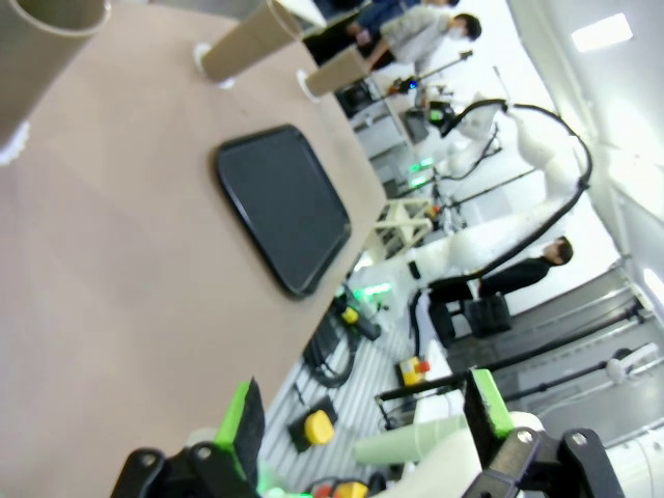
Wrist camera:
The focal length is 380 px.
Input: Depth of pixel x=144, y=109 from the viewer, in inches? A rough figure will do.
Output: Estimated at 16 inches.
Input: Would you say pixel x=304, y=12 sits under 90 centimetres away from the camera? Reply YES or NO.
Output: NO.
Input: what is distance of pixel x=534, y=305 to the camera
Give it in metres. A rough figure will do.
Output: I'd say 3.80 metres.
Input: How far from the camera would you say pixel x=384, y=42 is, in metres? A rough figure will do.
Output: Estimated at 2.23 metres.
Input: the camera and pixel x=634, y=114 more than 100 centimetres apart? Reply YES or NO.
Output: YES.
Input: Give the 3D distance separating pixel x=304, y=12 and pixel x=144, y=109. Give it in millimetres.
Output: Somewhere around 1217 millimetres.
